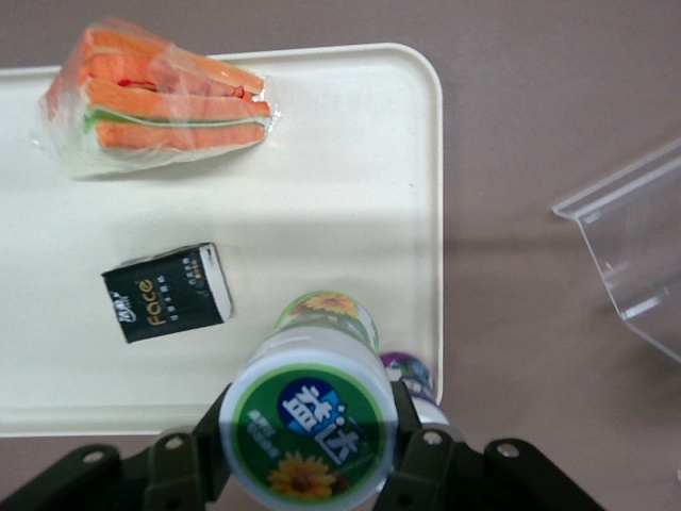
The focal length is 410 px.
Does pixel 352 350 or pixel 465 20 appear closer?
pixel 352 350

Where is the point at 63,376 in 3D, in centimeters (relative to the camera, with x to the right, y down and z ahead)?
(-22.4, 9.5, 32.2)

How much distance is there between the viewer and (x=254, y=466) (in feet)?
0.40

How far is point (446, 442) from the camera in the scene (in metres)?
0.10

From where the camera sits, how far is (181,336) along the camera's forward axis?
1.015 ft

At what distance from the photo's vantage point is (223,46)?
264mm

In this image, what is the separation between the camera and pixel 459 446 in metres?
0.11

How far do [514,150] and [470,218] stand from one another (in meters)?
0.05

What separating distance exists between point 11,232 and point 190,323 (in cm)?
15.6

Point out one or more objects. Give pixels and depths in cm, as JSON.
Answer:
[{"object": "green gum", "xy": [309, 432], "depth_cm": 12.0}, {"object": "tray", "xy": [351, 149], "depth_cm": 27.3}, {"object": "black packet", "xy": [168, 293], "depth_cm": 26.9}]

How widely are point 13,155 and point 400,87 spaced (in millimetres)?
272

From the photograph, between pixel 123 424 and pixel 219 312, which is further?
pixel 123 424

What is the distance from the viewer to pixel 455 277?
292 mm

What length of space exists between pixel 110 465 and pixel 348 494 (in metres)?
0.07

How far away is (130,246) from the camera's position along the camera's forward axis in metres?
0.29

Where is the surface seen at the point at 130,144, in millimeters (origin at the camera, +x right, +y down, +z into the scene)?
(-93, -49, 177)

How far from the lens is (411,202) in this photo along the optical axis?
10.98 inches

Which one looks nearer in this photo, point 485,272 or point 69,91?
point 69,91
